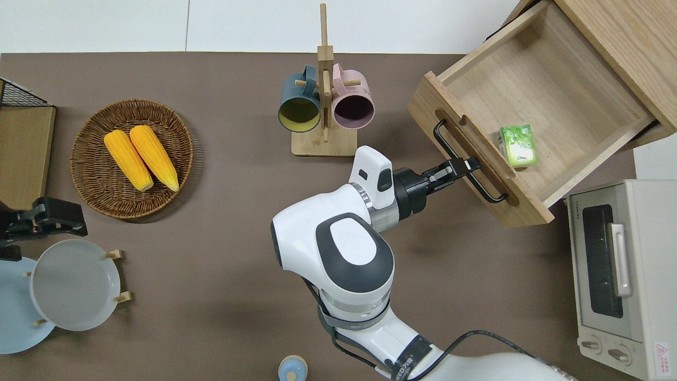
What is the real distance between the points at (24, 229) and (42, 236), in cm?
2.7
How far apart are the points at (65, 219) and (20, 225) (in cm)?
4.2
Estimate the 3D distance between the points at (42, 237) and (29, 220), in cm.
3.4
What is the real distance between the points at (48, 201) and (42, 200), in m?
0.006
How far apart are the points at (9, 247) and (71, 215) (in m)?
0.114
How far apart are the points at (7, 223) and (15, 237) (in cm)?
3.4
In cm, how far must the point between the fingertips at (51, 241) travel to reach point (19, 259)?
4.4
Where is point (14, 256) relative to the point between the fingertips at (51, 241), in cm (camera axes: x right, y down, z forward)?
-3.7, 1.8, -1.6
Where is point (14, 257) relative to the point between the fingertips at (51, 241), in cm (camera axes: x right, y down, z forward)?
-3.6, 1.9, -1.7
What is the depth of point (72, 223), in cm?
46.6
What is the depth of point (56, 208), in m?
0.443
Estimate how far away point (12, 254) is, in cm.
50.0
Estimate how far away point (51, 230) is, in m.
0.460
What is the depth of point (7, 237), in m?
0.426
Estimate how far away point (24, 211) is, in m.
0.429
